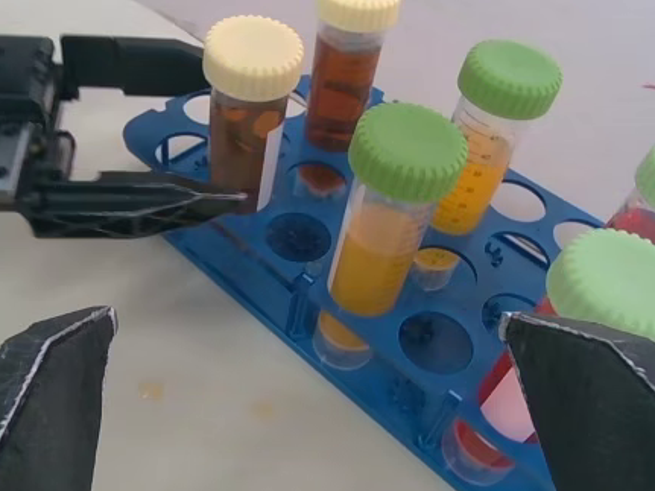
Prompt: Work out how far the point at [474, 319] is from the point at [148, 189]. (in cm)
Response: 13.4

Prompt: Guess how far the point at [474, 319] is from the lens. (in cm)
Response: 23.9

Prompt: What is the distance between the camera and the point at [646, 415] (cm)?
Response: 7.2

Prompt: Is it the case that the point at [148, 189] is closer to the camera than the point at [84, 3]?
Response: yep

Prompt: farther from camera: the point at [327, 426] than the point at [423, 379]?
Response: yep

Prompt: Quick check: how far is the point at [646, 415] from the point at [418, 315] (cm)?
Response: 16.3

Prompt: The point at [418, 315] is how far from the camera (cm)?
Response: 23.5

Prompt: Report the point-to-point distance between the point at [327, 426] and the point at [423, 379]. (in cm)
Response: 5.9

